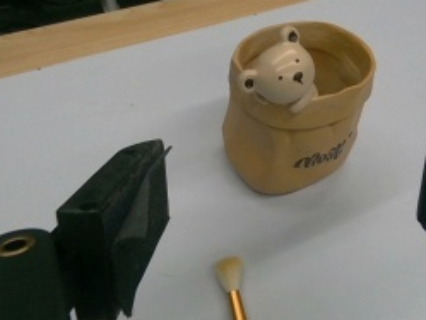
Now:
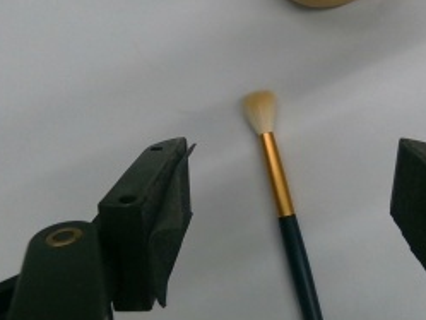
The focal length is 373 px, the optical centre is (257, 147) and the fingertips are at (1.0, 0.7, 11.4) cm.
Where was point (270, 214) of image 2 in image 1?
out of view
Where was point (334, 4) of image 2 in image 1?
[285, 191]
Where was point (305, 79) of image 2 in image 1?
[265, 247]
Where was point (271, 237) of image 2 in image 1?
out of view
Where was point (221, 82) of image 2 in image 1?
[198, 251]
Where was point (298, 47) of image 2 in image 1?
[259, 223]
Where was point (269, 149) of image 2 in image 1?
[236, 305]
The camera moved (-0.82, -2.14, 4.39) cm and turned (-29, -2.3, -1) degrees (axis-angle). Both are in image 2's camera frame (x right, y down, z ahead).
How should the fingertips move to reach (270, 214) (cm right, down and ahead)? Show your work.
Same point in image 1: out of view, so can't triangulate
Depth by eye ≈ 15.5 cm
Right of the camera = (x − centre x) × depth ÷ focal length = (270 − 257) × 15.5 ÷ 373 = 0.5 cm
Down from the camera = (y − centre y) × depth ÷ focal length = (214 − 147) × 15.5 ÷ 373 = 2.8 cm
Offset = (right, down, depth) − fingertips = (0.5, 2.8, 15.5) − (1.0, 0.7, 11.4) = (-0.5, 2.1, 4.1) cm
Would closing now pinch that exact spot? no
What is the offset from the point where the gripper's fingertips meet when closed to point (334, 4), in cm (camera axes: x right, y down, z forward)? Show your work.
Same point in image 1: (285, 191)
Lens distortion: small
Without the rotation = (285, 191) rotated by (29, 2.3, 1) degrees = (304, -5)
Parallax in x = 304 − 334 = -30 px
Pixels from centre = 304 − 257 = 47 px
Depth = (focal length × move right − pixels from centre × move ahead) ÷ parallax = (373 × (-0.82) − 47 × 4.39) ÷ (-30) = (-305.86 − 206.33) ÷ (-30) = -512.19 ÷ (-30) = 17.1 cm
Right of the camera = (x − centre x) × depth ÷ focal length = (334 − 257) × 17.1 ÷ 373 = 3.5 cm
Down from the camera = (y − centre y) × depth ÷ focal length = (4 − 147) × 17.1 ÷ 373 = -6.6 cm
Offset = (right, down, depth) − fingertips = (3.5, -6.6, 17.1) − (1.0, 0.7, 11.4) = (2.5, -7.3, 5.7) cm
Would closing now pinch that exact spot? no
